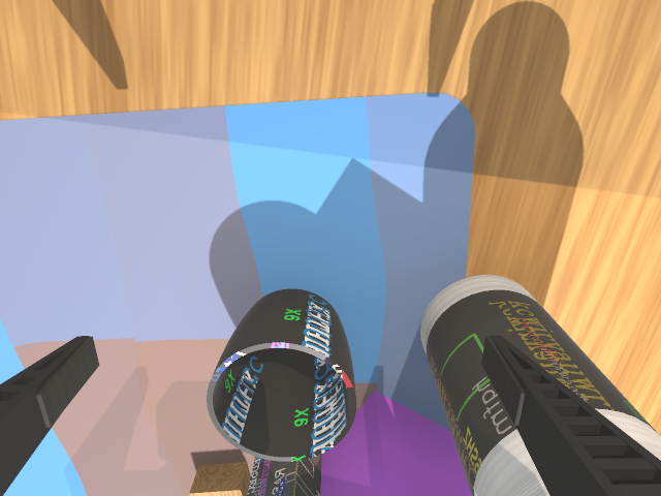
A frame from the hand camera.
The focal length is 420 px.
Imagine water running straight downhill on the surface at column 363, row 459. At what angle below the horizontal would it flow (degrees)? 90°
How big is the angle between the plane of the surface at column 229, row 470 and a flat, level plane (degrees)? 90°
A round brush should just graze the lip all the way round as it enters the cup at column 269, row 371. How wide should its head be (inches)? 2.1 inches
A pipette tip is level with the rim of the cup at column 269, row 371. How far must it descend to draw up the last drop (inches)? 1.9 inches
